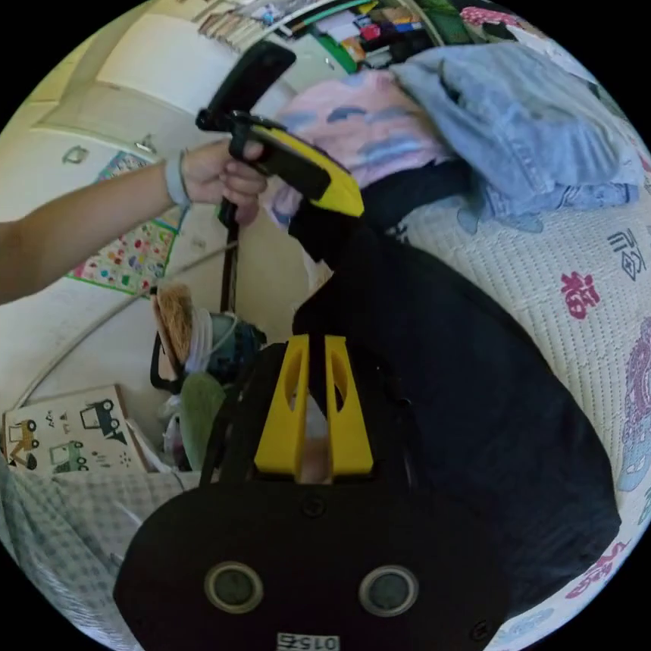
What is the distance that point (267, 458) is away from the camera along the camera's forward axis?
0.057 metres

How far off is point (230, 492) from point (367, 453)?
0.043 meters

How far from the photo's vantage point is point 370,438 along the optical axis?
0.065 m

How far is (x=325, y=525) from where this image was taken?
0.037 metres

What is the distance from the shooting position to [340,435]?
0.066 metres

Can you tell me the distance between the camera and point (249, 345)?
101.8cm

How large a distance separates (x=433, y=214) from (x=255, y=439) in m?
0.253

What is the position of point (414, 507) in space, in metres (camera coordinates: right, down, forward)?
(0.024, 0.046, 0.040)

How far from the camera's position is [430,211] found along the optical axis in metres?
0.199

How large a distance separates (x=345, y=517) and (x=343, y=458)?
0.069ft

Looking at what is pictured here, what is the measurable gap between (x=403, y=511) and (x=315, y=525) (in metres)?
0.023

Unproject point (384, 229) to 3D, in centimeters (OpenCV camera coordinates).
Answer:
(6.5, -10.5, 21.7)

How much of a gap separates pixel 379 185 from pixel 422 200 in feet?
0.156

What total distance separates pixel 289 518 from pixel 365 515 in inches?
0.75

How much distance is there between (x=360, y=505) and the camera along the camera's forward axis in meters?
0.041

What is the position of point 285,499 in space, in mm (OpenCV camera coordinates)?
(-10, 44, 42)

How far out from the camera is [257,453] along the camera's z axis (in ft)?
0.191

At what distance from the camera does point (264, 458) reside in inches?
2.25
